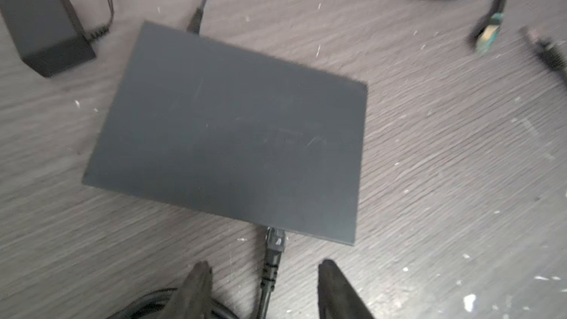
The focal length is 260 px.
Which one, the teal-tipped connector at x=486, y=35 or the small black network plug at x=274, y=239, is not the leftmost of the two?

the teal-tipped connector

If the black wall power adapter at x=43, y=23 and the small black network plug at x=274, y=239 got mixed up and traded places, where would the black wall power adapter at x=43, y=23 sit relative to the small black network plug at x=274, y=239 afterward, right or left?

right

If I stand where the camera is, which way do I move my hand to go from the teal-tipped connector at x=486, y=35 to the black wall power adapter at x=43, y=23, left or right?

left

At a constant speed, which of the teal-tipped connector at x=486, y=35 or the small black network plug at x=274, y=239 would the camera reach later if heading straight for it?

the teal-tipped connector

